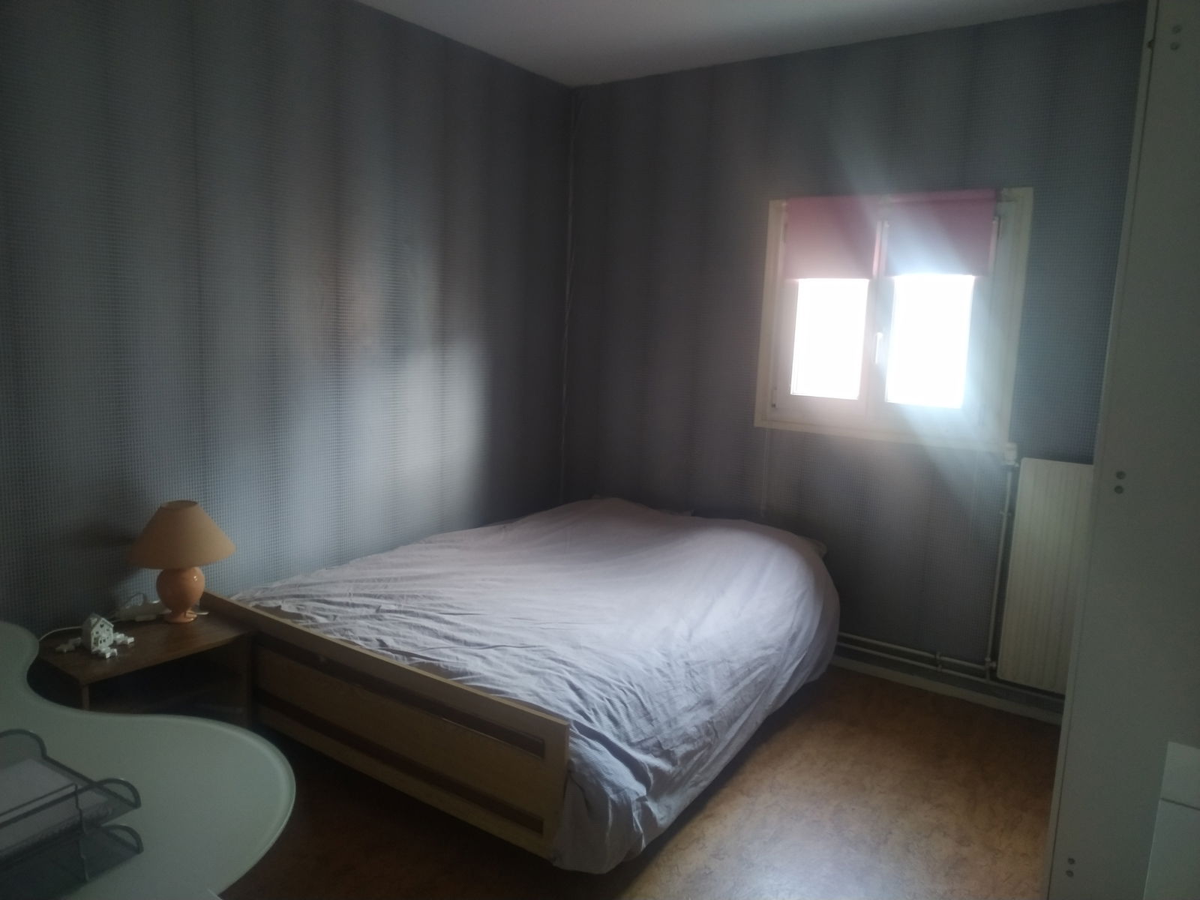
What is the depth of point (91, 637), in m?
2.173
